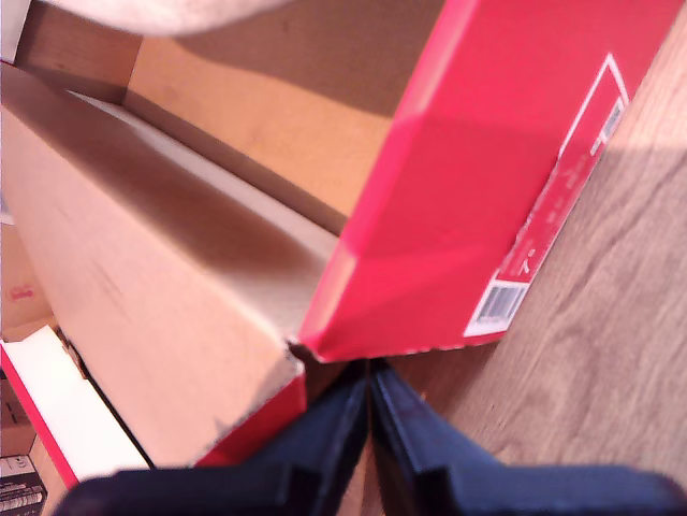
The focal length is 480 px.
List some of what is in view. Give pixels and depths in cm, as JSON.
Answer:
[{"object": "shoebox", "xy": [461, 192], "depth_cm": 9.8}, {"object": "barcode label", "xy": [498, 305], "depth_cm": 15.4}]

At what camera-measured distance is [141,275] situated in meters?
0.142

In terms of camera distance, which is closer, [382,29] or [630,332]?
[630,332]

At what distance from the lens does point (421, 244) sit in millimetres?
97

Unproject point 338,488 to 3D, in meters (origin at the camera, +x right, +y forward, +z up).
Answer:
(-0.003, 0.086, -0.039)

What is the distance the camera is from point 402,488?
86 millimetres

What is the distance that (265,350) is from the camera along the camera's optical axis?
0.097 metres

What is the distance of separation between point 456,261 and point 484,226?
0.011m

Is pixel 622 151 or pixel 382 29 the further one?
pixel 382 29

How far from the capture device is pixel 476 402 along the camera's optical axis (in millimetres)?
193

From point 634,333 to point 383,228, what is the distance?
0.121m

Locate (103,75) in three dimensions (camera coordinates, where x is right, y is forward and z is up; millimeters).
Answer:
(-172, 332, 131)

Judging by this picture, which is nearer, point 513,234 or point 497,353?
point 513,234

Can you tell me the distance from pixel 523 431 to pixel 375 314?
0.114 meters

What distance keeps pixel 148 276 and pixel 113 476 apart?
0.288ft

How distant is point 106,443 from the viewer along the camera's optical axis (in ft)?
0.979

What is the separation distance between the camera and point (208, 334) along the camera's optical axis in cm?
11.5

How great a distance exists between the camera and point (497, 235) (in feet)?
0.406
